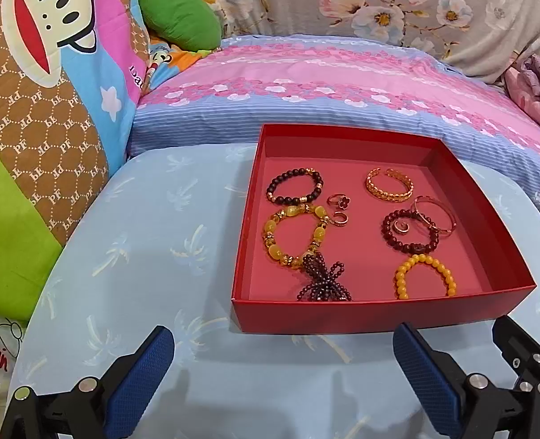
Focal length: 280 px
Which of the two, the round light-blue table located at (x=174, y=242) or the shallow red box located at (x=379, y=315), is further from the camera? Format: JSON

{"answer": "round light-blue table"}

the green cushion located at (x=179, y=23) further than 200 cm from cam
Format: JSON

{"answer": false}

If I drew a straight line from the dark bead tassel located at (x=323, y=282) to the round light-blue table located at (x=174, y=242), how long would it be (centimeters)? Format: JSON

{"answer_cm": 14.5}

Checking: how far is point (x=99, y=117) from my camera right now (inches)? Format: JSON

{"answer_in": 12.3}

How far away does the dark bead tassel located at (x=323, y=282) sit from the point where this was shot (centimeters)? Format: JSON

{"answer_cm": 20.3}

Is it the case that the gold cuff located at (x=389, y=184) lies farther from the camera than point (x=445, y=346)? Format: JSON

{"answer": true}

